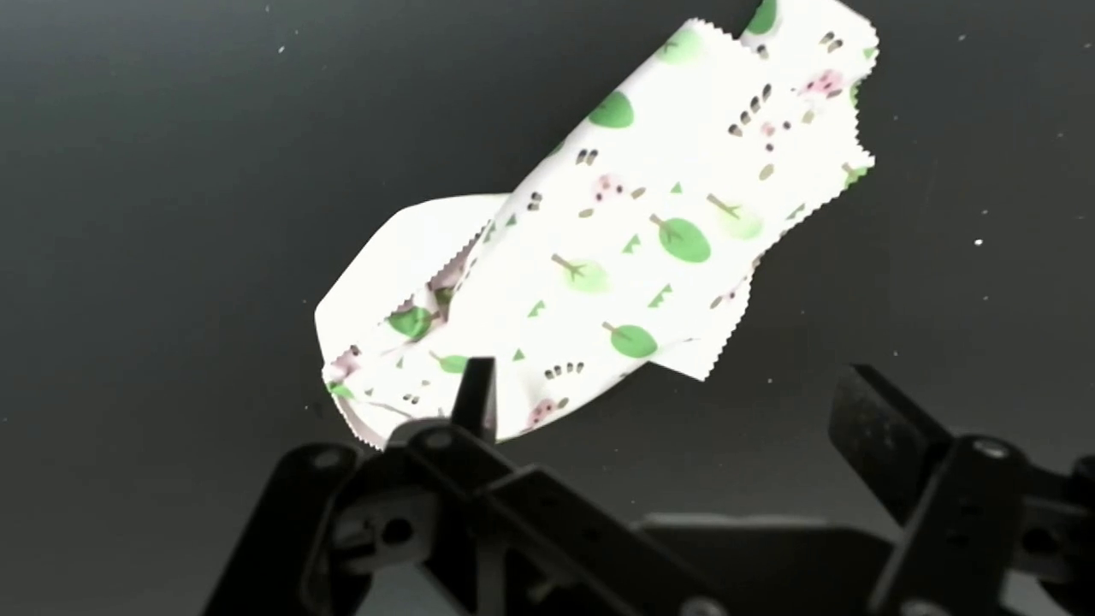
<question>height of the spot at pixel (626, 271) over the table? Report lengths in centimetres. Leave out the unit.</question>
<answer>2.9</answer>
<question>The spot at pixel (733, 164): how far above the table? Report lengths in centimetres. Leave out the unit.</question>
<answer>1.9</answer>
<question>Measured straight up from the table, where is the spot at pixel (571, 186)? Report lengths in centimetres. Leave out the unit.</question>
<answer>3.0</answer>
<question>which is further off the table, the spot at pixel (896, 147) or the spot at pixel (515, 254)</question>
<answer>spot at pixel (515, 254)</answer>
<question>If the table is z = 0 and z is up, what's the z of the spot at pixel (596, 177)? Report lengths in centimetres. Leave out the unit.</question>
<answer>2.9</answer>
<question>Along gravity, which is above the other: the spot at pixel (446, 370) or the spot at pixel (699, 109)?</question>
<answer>spot at pixel (446, 370)</answer>
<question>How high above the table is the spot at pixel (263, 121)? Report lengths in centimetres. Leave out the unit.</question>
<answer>0.0</answer>
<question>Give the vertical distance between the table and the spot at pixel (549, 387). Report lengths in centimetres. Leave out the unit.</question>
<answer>3.3</answer>
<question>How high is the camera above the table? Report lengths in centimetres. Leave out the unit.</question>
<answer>22.4</answer>
